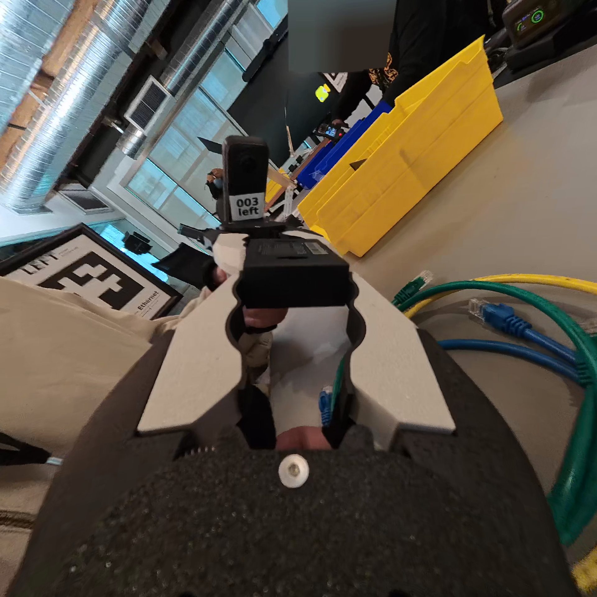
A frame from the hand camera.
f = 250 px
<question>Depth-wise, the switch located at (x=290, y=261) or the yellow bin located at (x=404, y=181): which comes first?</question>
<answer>The switch is nearer.</answer>
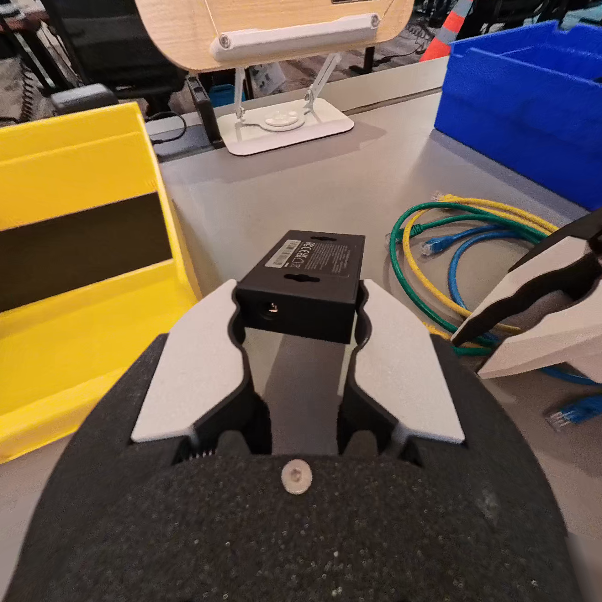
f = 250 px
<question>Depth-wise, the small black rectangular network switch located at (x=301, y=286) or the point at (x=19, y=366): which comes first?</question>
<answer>The small black rectangular network switch located at (x=301, y=286) is nearer.</answer>
